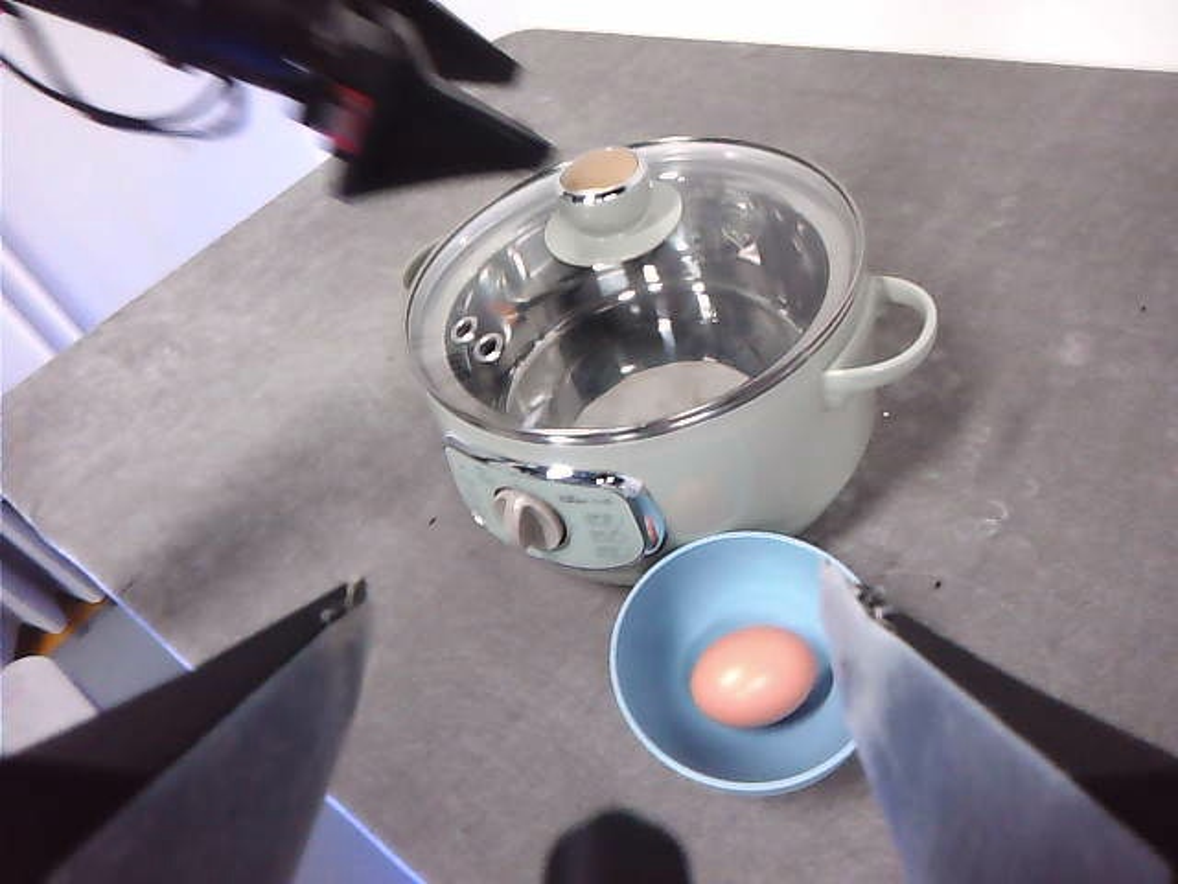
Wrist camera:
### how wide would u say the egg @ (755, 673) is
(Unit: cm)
Approx. 5.6 cm

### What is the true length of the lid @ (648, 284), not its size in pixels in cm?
Approx. 22.8 cm

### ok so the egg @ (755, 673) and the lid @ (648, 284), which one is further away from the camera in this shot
The lid

